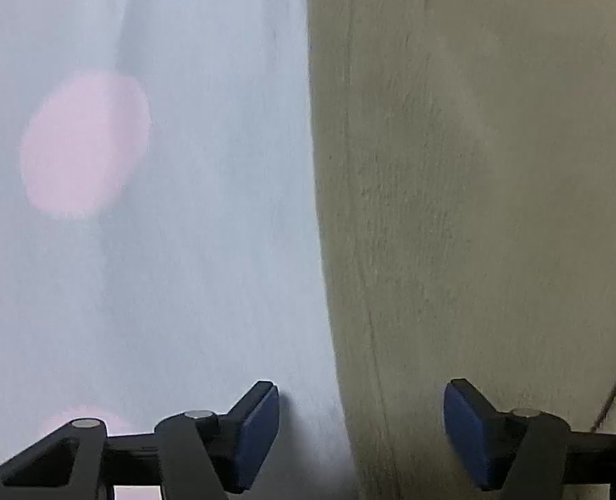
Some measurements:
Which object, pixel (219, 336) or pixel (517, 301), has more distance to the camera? Pixel (219, 336).
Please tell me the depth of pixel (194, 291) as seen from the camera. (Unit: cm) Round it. 19 cm.
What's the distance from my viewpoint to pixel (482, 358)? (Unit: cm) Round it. 16 cm.
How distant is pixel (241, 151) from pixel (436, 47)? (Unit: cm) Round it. 9 cm.
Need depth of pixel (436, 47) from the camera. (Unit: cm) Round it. 18 cm.
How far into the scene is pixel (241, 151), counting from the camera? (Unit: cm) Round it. 20 cm.
